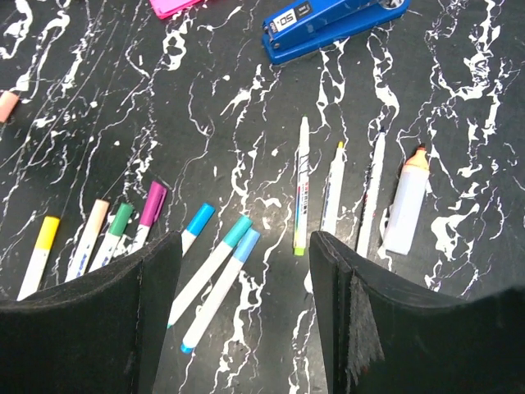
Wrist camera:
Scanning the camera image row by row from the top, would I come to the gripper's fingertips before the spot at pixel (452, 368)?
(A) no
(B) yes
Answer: B
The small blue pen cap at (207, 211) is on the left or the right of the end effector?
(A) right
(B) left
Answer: B
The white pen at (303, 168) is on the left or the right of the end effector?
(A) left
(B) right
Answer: B
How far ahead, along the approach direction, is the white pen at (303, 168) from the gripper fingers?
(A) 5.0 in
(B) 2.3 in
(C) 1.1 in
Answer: A
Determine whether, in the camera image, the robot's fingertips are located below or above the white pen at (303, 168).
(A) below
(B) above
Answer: A
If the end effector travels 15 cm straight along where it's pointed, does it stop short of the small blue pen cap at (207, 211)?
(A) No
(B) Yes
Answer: A
